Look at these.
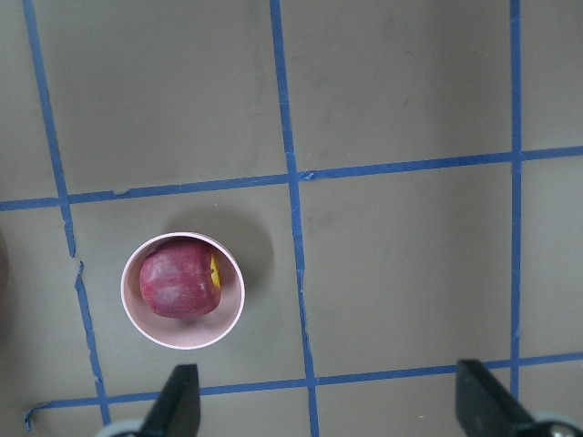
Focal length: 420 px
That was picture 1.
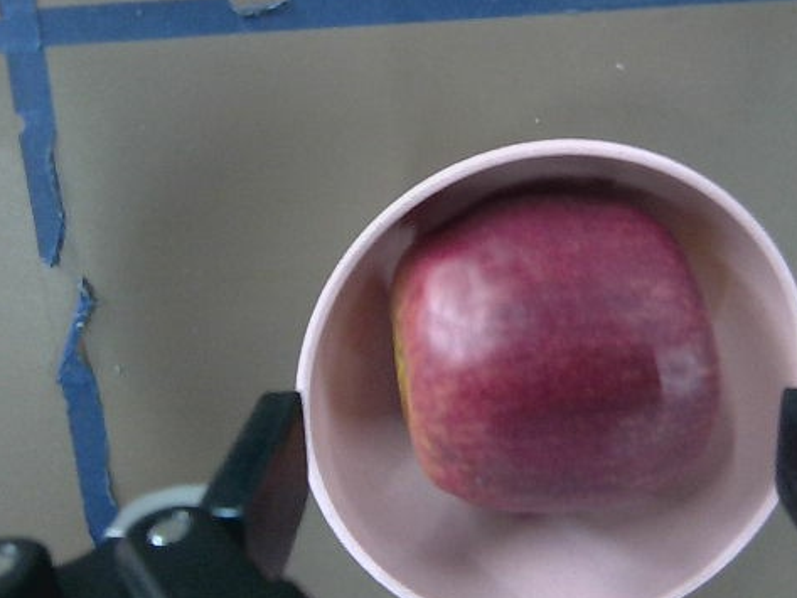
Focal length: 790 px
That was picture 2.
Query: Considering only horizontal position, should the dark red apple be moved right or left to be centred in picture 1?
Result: Right
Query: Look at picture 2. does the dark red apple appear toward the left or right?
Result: Right
